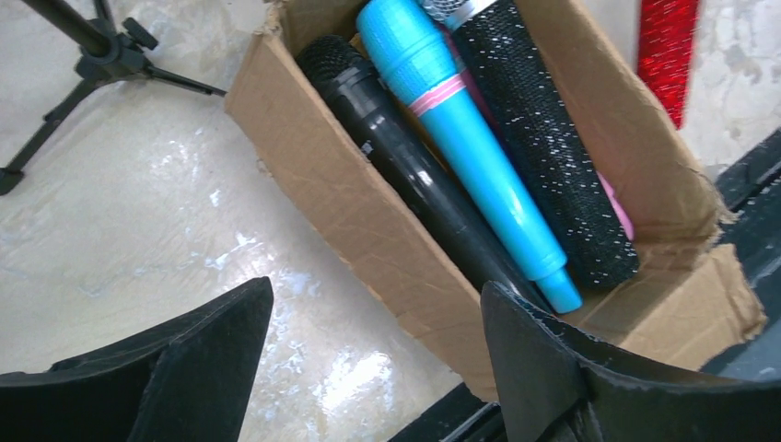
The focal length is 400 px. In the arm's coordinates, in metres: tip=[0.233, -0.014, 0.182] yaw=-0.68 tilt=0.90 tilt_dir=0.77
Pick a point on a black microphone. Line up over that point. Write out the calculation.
Black microphone: at (549, 157)
Going straight down, the gripper lands at: (361, 272)
Gap right in the image ≈ 0.108 m
Gap up in the image ≈ 0.068 m
Image right, in the arm's axes = (cos(yaw), sin(yaw)) = (cos(-0.68), sin(-0.68)) = (0.778, -0.629)
Image up, in the arm's axes = (-sin(yaw), cos(yaw)) = (0.629, 0.778)
Move = gap right · image right + gap up · image up = 0.108 · (0.778, -0.629) + 0.068 · (0.629, 0.778) = (0.127, -0.015) m
New position = tip + move = (0.233, -0.014) + (0.127, -0.015) = (0.360, -0.029) m
Length of the move = √(0.127² + (-0.015)²) = 0.128 m
Lined up before moving (within 0.02 m)? 0.128 ≥ 0.02, so no
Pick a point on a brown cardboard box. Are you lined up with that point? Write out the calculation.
Brown cardboard box: at (684, 310)
Going straight down, the gripper lands at: (361, 272)
Gap right in the image ≈ 0.181 m
Gap up in the image ≈ -0.020 m
Image right, in the arm's axes = (cos(yaw), sin(yaw)) = (cos(-0.68), sin(-0.68)) = (0.778, -0.629)
Image up, in the arm's axes = (-sin(yaw), cos(yaw)) = (0.629, 0.778)
Move = gap right · image right + gap up · image up = 0.181 · (0.778, -0.629) + (-0.020) · (0.629, 0.778) = (0.128, -0.129) m
New position = tip + move = (0.233, -0.014) + (0.128, -0.129) = (0.361, -0.143) m
Length of the move = √(0.128² + (-0.129)²) = 0.182 m
Lined up (within 0.02 m)? 0.182 ≥ 0.02, so no
